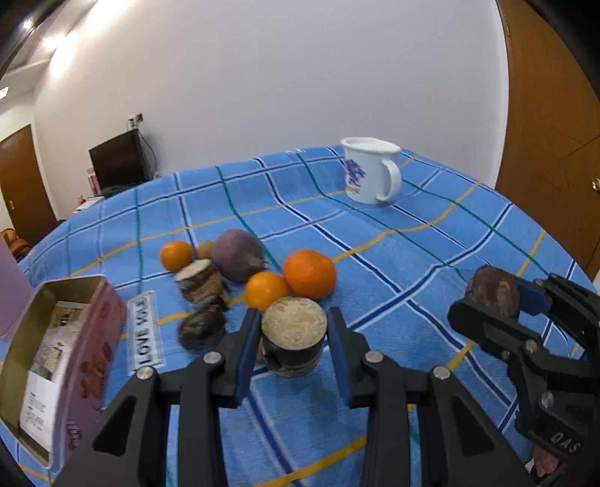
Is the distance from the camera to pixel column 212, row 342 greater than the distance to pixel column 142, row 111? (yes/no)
no

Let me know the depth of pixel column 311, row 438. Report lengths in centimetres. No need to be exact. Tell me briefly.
Estimated at 11 centimetres.

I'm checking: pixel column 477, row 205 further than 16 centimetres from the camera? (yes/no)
yes

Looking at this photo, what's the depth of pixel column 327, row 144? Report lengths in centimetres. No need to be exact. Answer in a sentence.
The depth is 118 centimetres.

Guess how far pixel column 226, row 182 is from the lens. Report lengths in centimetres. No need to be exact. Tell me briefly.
Estimated at 36 centimetres.

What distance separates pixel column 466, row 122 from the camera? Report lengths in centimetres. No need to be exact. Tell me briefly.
Roughly 84 centimetres.

